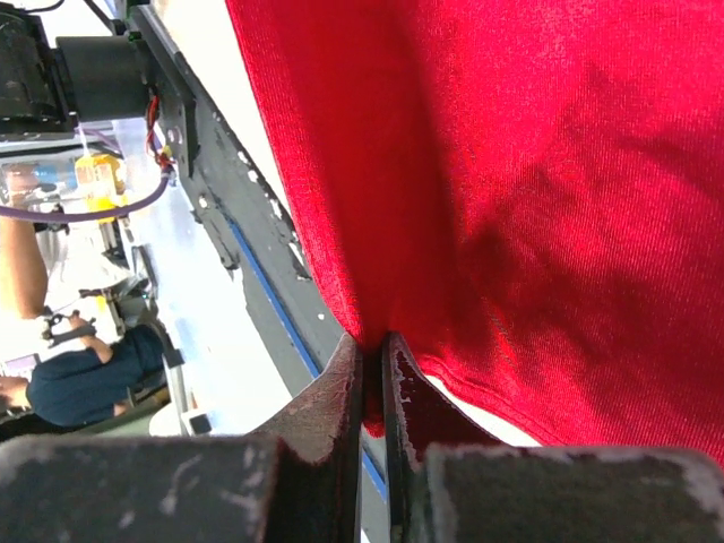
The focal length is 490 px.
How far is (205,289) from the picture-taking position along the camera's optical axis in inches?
18.84

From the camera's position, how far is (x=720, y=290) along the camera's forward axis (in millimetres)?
89

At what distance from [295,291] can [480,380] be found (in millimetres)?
145

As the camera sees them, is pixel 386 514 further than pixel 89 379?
No

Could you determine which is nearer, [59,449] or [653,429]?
[59,449]

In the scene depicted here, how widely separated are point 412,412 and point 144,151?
58.7 cm

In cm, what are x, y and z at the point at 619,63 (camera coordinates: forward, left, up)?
(9.2, -5.0, 4.1)

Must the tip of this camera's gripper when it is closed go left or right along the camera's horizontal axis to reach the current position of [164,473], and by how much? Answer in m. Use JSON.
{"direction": "left", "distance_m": 0.018}

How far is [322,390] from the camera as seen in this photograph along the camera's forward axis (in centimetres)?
9.8

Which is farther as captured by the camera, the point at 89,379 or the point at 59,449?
the point at 89,379

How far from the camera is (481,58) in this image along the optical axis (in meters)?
0.123

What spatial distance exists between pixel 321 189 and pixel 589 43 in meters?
0.073

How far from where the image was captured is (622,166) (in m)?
0.099

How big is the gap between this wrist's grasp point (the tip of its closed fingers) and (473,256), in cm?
3.9

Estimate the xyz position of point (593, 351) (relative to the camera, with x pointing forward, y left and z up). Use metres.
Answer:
(0.119, -0.058, -0.020)

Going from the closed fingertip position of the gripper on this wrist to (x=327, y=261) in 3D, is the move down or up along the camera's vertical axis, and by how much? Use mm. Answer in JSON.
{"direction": "up", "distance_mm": 24}

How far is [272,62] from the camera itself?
12.7 centimetres

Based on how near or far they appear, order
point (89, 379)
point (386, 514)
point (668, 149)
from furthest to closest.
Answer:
point (89, 379), point (386, 514), point (668, 149)

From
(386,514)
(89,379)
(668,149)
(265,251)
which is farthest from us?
(89,379)

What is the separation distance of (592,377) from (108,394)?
3012mm

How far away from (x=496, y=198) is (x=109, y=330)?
3.204 metres

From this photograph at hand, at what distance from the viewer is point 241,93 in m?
0.274

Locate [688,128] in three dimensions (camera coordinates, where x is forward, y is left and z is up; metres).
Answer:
(0.085, -0.060, 0.026)

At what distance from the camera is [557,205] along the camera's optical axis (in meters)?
0.116

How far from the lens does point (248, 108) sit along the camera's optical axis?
272 millimetres

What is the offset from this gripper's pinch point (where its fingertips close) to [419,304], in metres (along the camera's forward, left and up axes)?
(0.007, -0.013, 0.011)

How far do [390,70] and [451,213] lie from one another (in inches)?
1.79
